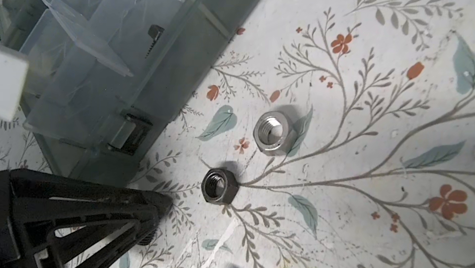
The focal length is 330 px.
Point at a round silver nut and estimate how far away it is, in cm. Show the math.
Pixel: (273, 132)
Endpoints: (255, 125), (293, 141)
Size in the image = √((293 − 255)² + (141 − 125)²) = 41 px
Physical size ≈ 2.7 cm
Depth = focal length × physical size / size in the image = 330 × 2.7 / 41 = 21.7 cm
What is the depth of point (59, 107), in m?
0.26
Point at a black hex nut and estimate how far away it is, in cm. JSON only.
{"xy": [220, 184], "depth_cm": 22.6}
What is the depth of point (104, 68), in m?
0.26
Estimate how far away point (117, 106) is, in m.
0.22
